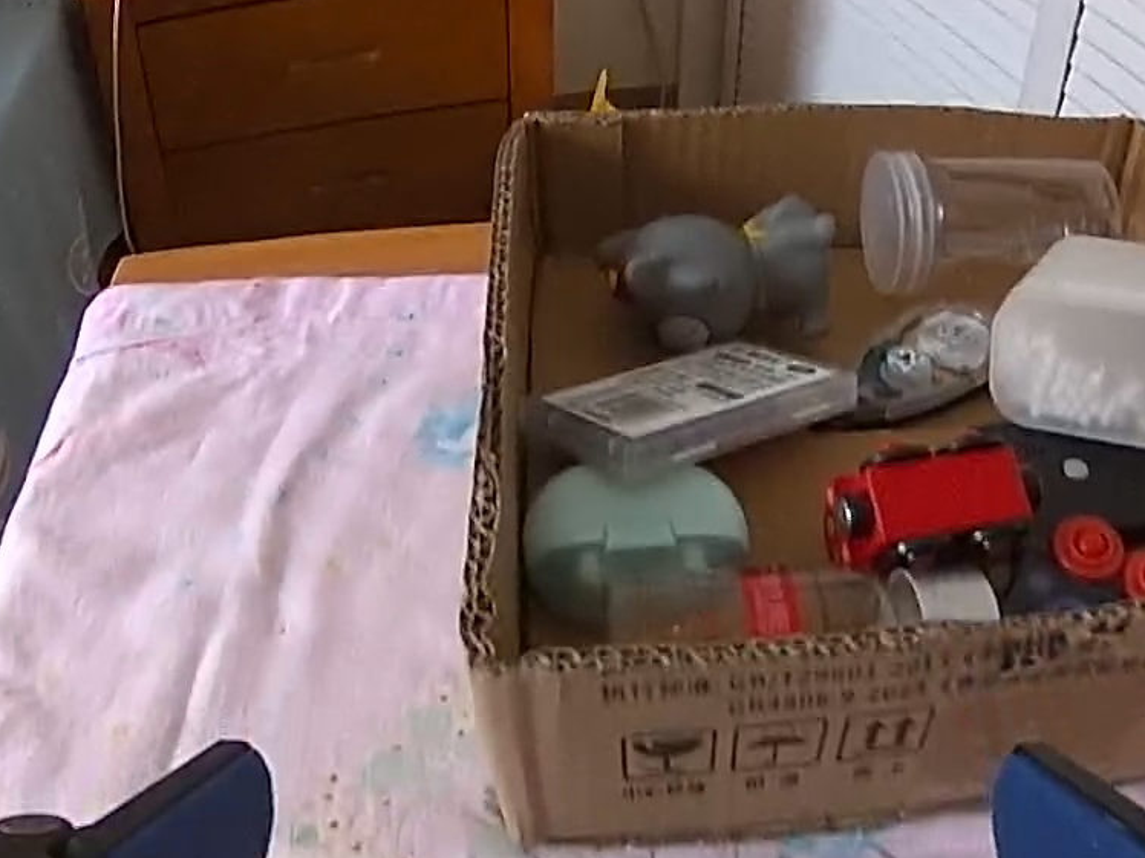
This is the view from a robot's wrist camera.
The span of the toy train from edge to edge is 3 centimeters.
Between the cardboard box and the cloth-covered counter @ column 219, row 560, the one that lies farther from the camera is the cloth-covered counter.
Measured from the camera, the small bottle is 25 centimeters away.
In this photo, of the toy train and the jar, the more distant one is the jar.
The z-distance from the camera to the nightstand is 103 centimeters.
